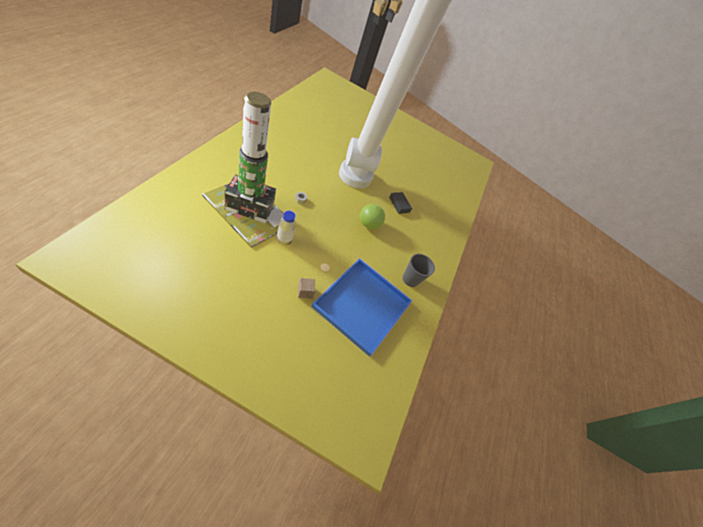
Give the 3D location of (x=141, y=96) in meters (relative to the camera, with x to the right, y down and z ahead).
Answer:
(-1.350, -1.073, 2.200)

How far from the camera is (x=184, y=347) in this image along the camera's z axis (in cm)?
70.7

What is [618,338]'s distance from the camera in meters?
2.21

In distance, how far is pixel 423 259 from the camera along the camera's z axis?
0.95m

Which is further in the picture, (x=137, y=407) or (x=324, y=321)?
(x=137, y=407)

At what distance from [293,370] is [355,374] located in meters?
0.14

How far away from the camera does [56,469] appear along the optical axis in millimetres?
1106

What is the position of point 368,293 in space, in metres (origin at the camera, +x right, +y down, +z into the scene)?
(0.046, 0.081, 0.912)

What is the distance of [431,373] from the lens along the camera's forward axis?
168.4cm

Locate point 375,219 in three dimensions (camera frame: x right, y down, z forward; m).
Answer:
(0.070, -0.129, 1.000)

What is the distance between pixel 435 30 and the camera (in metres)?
0.73

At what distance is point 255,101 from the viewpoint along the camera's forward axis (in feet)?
2.25

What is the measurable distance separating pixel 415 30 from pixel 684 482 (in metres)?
2.47

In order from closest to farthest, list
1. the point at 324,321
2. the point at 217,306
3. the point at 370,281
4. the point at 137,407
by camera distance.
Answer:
the point at 217,306 → the point at 324,321 → the point at 370,281 → the point at 137,407

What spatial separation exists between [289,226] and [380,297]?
0.995 ft

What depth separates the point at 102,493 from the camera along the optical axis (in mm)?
1105

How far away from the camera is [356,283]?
920 millimetres

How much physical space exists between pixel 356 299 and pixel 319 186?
41.3 cm

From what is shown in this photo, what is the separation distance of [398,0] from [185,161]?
85.6cm

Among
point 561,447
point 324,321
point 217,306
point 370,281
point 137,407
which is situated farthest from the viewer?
point 561,447

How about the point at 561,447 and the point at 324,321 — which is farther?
the point at 561,447

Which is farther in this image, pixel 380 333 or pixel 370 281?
pixel 370 281

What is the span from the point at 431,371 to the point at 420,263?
3.035 feet
